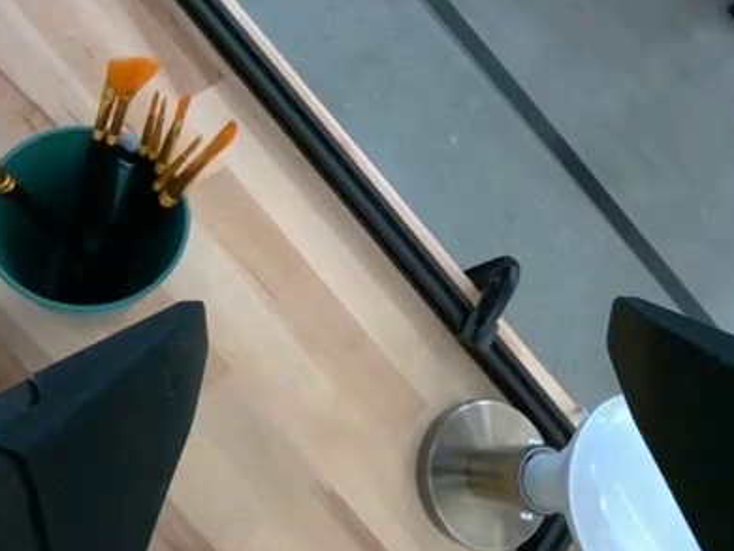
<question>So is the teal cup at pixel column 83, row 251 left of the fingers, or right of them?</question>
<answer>Left.</answer>
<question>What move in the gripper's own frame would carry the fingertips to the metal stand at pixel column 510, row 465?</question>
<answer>Right: 0.079 m, down: 0.219 m, forward: 0.211 m.</answer>
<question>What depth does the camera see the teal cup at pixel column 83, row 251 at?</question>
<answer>Roughly 0.330 m.</answer>
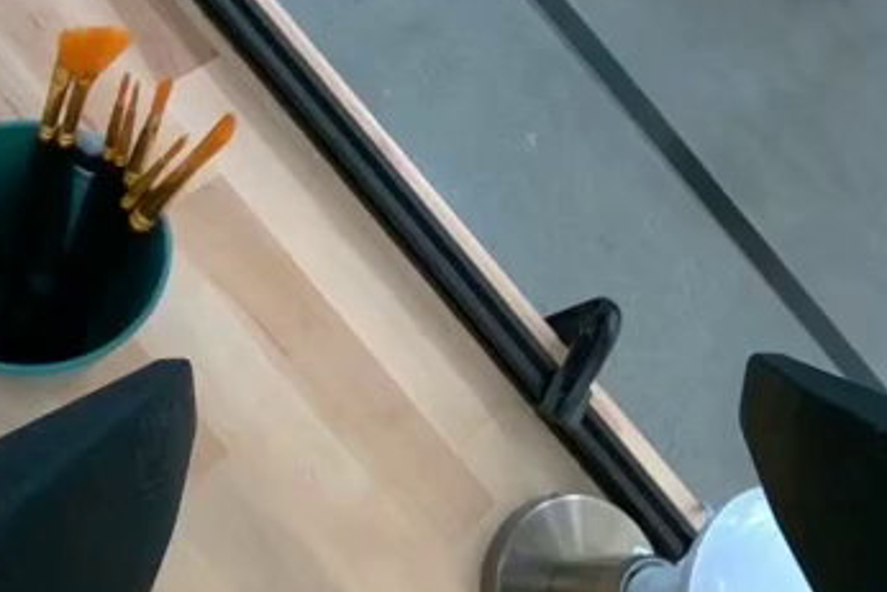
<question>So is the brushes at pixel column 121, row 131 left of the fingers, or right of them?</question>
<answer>Left.</answer>
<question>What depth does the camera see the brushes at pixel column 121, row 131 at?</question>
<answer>Roughly 0.282 m.</answer>
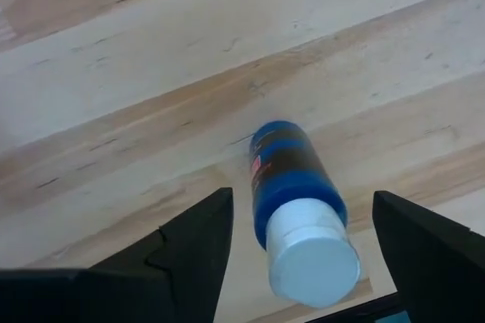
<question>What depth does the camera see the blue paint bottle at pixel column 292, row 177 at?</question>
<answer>Roughly 0.116 m.</answer>
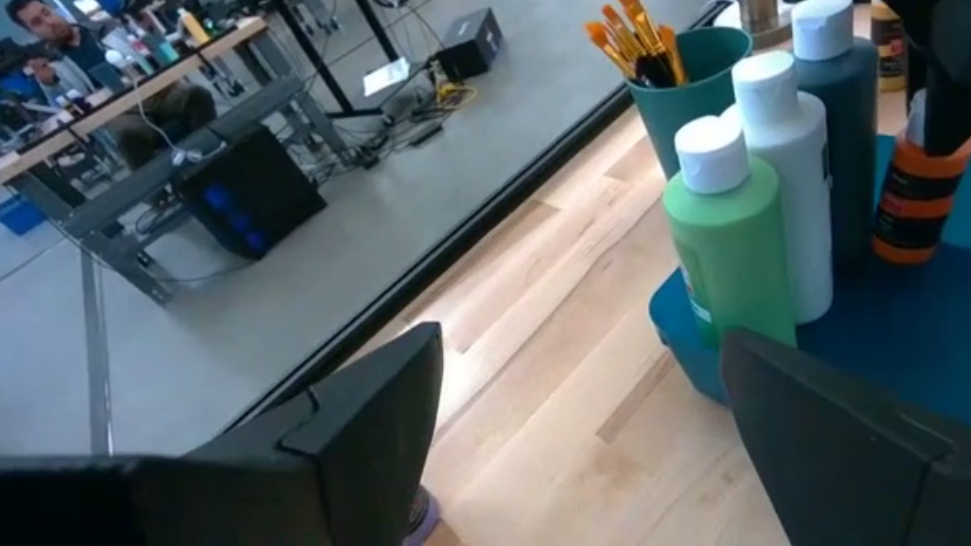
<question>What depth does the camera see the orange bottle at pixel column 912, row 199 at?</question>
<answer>Roughly 0.278 m.</answer>
